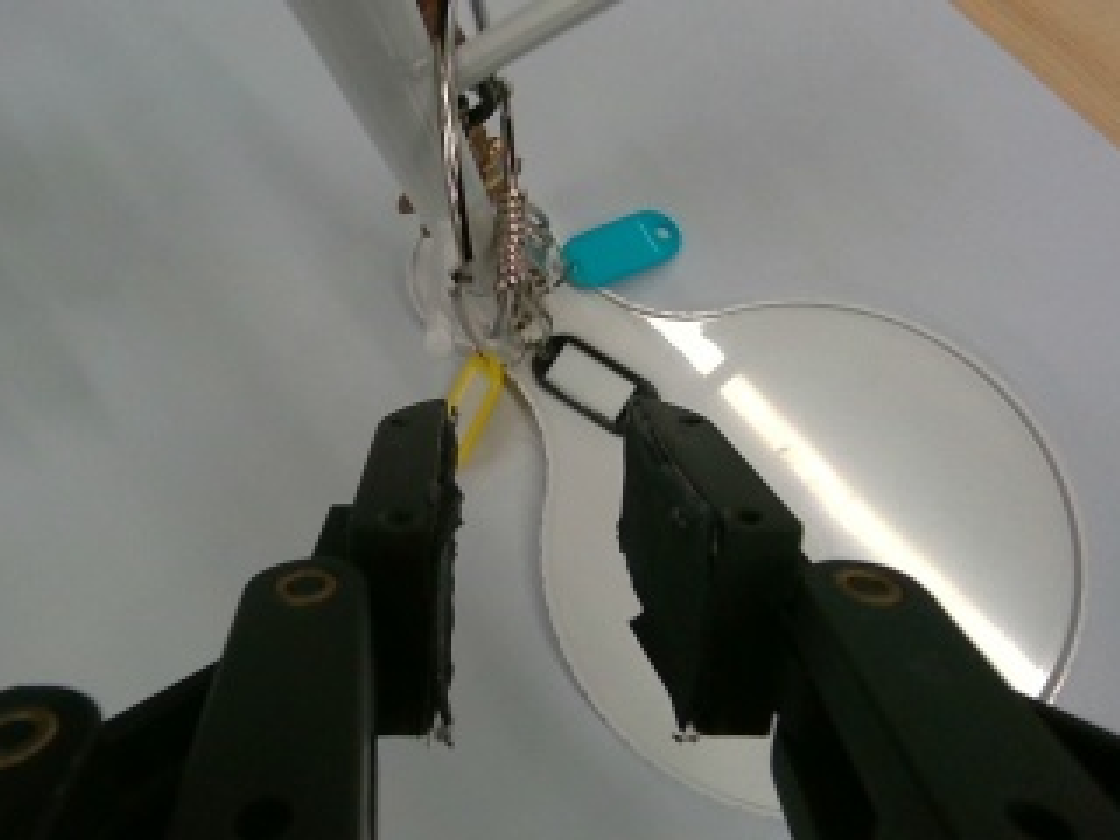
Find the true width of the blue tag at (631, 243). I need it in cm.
approximately 2.0 cm
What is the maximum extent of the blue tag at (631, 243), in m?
approximately 0.041 m
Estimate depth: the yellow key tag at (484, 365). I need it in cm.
approximately 28.2 cm
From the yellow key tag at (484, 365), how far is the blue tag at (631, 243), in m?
approximately 0.068 m
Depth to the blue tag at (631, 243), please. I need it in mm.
approximately 271 mm
